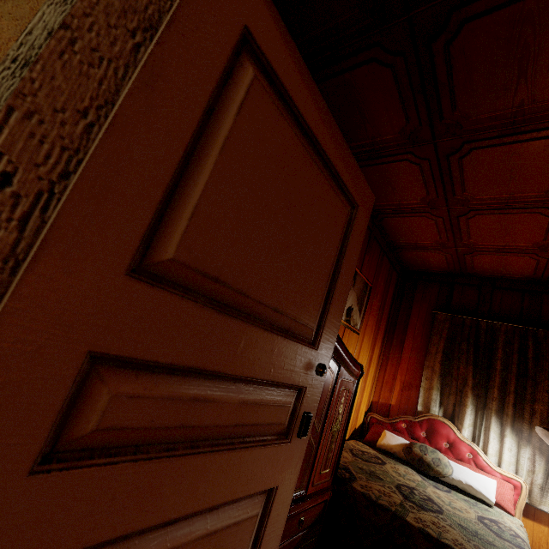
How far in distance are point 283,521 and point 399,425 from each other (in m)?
2.89

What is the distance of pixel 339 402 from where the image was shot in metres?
1.78

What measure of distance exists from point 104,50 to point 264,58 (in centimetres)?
43

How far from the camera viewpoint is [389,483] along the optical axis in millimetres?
2145

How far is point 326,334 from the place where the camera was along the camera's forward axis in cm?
119

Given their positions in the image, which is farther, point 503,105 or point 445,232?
point 445,232

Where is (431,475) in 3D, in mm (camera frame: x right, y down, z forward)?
(1541, 1979, 2701)

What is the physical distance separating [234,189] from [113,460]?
0.67 meters

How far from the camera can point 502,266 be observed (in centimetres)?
320

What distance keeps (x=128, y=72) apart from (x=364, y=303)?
3080 millimetres

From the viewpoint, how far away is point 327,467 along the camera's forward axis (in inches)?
68.9

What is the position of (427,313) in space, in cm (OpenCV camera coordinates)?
(214, 55, 384)

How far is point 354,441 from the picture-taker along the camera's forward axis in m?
3.18

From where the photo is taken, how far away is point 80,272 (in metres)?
0.49

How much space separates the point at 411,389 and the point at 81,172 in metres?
4.15

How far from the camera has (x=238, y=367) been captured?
81 cm

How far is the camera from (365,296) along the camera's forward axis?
3.23 metres

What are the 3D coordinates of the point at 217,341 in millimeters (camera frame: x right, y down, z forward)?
(-153, 181, 736)

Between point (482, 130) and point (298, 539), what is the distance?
2.69 meters

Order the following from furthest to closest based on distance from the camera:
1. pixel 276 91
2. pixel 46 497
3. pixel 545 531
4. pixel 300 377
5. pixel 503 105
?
pixel 545 531
pixel 503 105
pixel 300 377
pixel 276 91
pixel 46 497

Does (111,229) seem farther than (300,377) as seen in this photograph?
No

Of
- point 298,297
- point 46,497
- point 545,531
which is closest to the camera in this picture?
point 46,497

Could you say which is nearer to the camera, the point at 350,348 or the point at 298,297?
the point at 298,297
